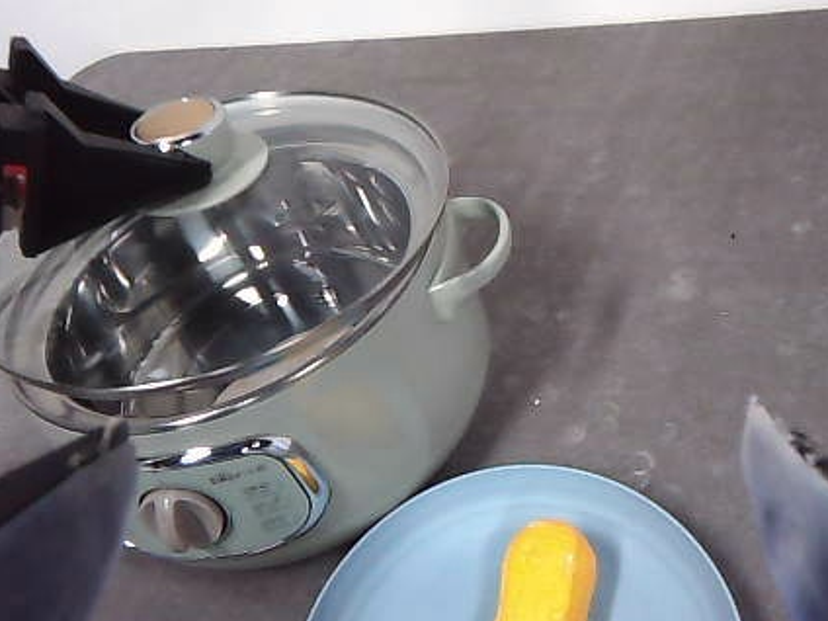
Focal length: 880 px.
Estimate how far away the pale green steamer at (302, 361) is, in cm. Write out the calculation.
True size ~ 18.9 cm
Endpoints: (186, 198), (401, 498)
Size in the image = sqrt((401 - 186)**2 + (498 - 198)**2) = 369 px
Depth = focal length * true size / size in the image = 880 * 18.9 / 369 = 45.1 cm
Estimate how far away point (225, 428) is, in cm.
38.3
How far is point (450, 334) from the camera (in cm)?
44.8
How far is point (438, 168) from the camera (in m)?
0.45
